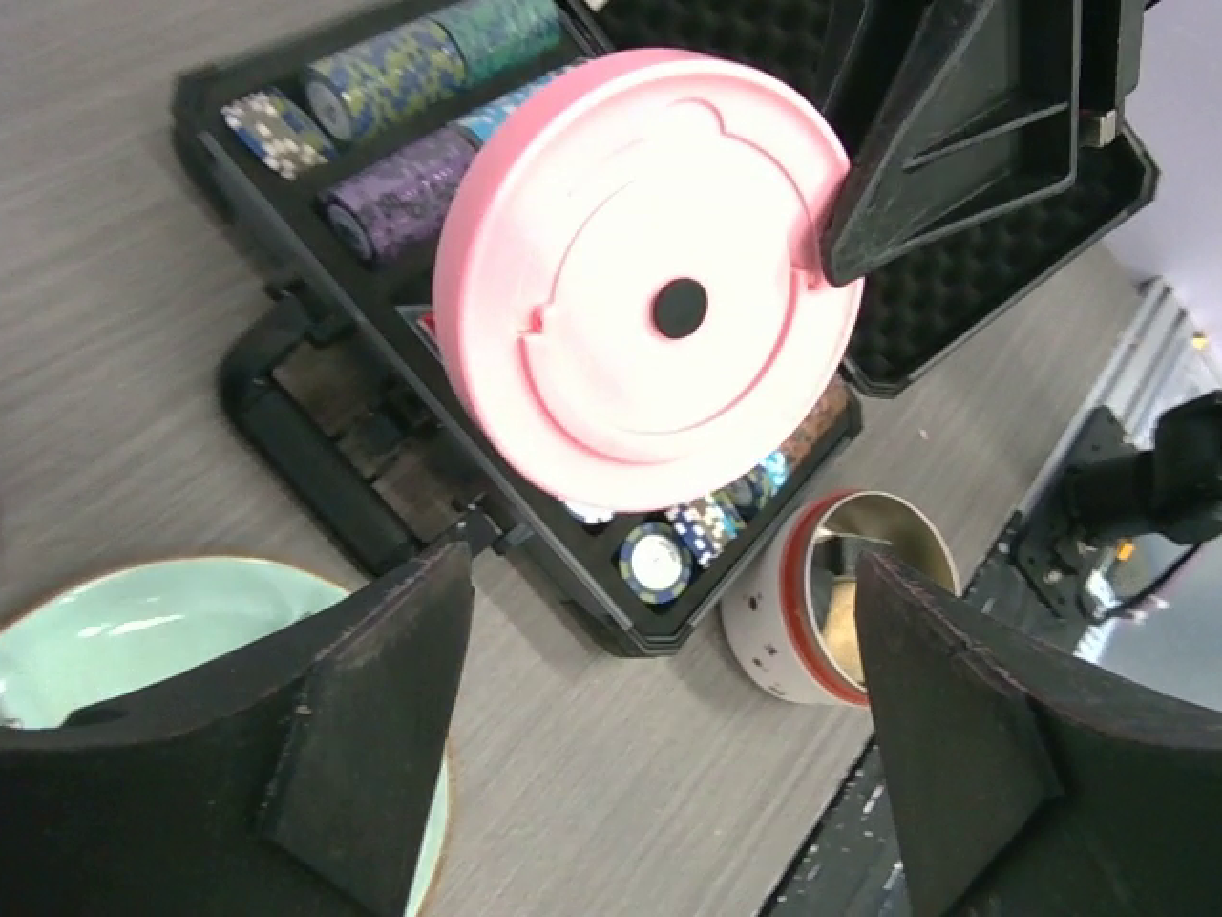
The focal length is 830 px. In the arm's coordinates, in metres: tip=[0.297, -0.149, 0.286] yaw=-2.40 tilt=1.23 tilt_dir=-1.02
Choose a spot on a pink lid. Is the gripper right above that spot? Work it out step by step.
Pink lid: pixel (642, 314)
Spot straight below the gripper: (378, 662)
Offset right in the image ≈ 0.019 m
Offset up in the image ≈ 0.077 m
Image right, in the arm's axes = (cos(yaw), sin(yaw)) = (cos(-2.40), sin(-2.40)) = (-0.737, -0.675)
Image up, in the arm's axes = (-sin(yaw), cos(yaw)) = (0.675, -0.737)
Move = offset right · image right + offset up · image up = 0.019 · (-0.737, -0.675) + 0.077 · (0.675, -0.737) = (0.038, -0.070) m
New position = tip + move = (0.297, -0.149) + (0.038, -0.070) = (0.335, -0.219) m
Length of the move = √(0.038² + (-0.070)²) = 0.080 m
Lined up (within 0.02 m)? 0.080 ≥ 0.02, so no
